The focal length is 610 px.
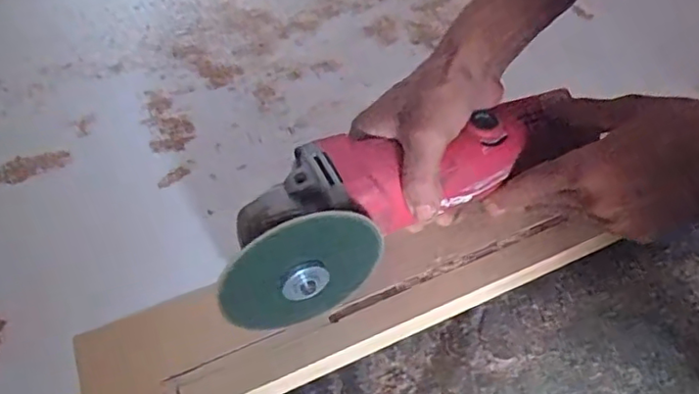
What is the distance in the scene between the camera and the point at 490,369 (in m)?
0.41

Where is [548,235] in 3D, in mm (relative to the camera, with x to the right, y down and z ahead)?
(142, 28, 432)

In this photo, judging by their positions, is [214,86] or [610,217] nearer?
[610,217]

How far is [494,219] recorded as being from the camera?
43.9 centimetres

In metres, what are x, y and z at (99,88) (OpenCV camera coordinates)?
(-0.231, -0.100, 0.560)

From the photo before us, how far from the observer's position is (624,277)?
45.0cm

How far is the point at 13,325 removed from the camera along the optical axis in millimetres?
477

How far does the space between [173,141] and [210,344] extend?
19.6cm

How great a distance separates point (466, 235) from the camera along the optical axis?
43.4 cm

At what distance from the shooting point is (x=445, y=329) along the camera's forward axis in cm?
42.9

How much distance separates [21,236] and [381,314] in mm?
280

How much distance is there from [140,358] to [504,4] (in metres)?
0.32

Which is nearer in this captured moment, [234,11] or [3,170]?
[3,170]

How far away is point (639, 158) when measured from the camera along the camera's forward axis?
1.163 feet

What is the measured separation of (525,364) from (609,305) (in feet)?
0.27

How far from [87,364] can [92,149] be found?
0.20m

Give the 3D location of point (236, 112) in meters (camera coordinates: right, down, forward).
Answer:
(-0.099, -0.074, 0.531)

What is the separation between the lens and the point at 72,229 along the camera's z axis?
0.47m

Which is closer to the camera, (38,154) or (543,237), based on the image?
(543,237)

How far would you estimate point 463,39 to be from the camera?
14.96 inches

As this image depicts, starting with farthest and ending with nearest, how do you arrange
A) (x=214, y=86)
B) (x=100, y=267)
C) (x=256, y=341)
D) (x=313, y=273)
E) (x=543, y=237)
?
1. (x=214, y=86)
2. (x=100, y=267)
3. (x=543, y=237)
4. (x=256, y=341)
5. (x=313, y=273)

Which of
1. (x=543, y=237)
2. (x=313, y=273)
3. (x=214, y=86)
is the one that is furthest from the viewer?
(x=214, y=86)

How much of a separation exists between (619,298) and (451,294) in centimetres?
13.4
